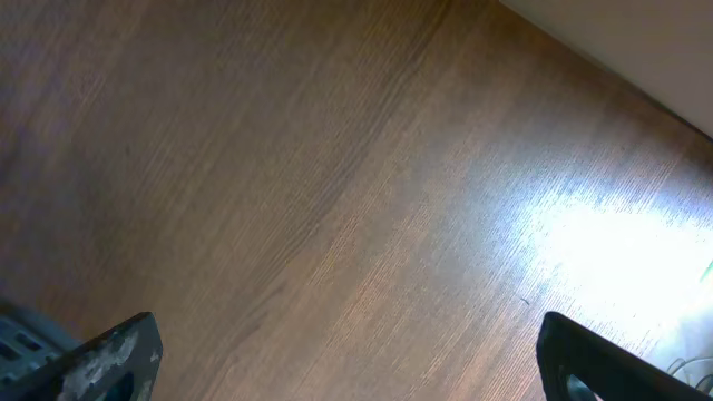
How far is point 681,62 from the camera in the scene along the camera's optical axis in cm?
30.8

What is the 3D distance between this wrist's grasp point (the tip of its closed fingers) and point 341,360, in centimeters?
32.6

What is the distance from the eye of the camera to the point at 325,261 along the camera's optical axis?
0.39m

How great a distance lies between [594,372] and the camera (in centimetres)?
7.3

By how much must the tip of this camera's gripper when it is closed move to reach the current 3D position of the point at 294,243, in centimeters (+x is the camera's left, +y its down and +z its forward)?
(6.2, 1.2, 29.0)

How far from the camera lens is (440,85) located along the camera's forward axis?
38.0 cm

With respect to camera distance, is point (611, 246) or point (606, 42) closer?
point (606, 42)

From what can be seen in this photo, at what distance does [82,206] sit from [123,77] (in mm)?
144

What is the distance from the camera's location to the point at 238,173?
1.254 ft

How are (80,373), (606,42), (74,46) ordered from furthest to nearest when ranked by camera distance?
(74,46)
(606,42)
(80,373)

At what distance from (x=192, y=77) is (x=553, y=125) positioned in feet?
1.26

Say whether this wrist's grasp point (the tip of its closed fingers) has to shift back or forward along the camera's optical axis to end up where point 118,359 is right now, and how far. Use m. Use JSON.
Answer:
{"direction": "back", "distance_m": 0.024}

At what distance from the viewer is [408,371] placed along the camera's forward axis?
39.0 centimetres

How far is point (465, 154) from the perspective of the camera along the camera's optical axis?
382 millimetres

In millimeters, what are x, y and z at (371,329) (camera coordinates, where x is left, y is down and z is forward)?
(-20, 140, 388)

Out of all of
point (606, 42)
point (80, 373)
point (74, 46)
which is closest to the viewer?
point (80, 373)

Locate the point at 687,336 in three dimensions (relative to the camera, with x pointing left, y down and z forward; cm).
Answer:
(-36.3, 15.0, 38.9)

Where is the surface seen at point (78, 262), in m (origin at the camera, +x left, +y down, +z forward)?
(0.295, 0.068, 0.384)

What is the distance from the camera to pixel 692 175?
38.3cm

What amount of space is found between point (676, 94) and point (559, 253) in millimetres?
189

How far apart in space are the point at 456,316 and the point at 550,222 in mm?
144

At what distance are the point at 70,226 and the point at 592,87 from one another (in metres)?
0.57

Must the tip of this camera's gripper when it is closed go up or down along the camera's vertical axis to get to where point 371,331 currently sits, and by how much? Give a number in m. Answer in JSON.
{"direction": "down", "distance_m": 0.108}

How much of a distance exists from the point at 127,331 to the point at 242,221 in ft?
1.02

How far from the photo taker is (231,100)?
38.0 centimetres

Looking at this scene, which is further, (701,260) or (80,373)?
(701,260)
